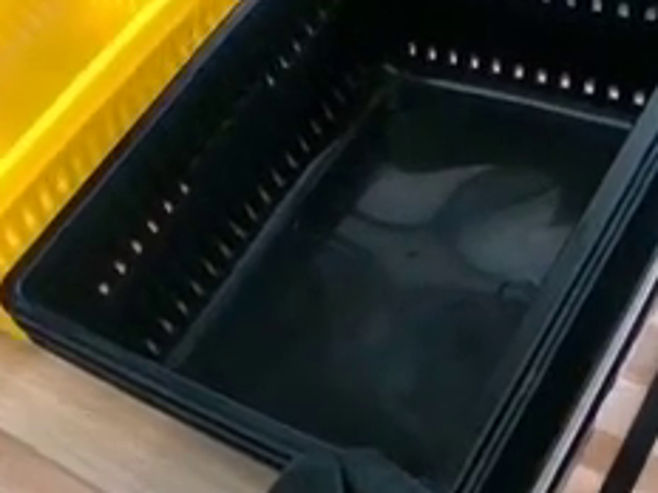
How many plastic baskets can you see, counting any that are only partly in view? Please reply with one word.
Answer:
Two
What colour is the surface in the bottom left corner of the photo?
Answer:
Light brown
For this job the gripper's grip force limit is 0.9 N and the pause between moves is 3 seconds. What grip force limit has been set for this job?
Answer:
The grip force limit is 0.9 N.
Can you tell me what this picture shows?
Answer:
It shows an empty black plastic basket with rows of small holes in its sides, next to part of a yellow basket, on a light wood-like surface.
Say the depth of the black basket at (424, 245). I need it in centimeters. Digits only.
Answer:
24.5
